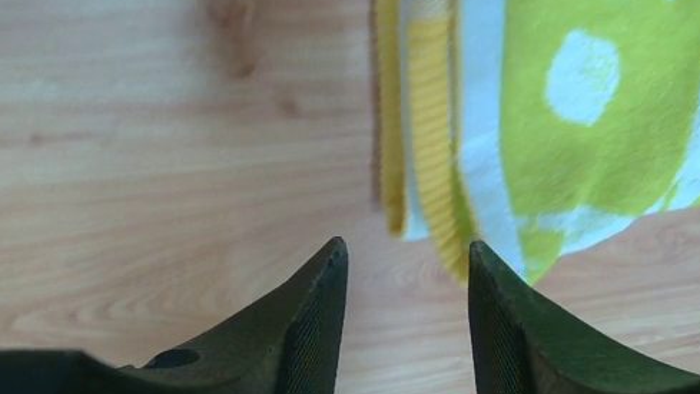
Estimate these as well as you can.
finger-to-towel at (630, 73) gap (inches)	4.3
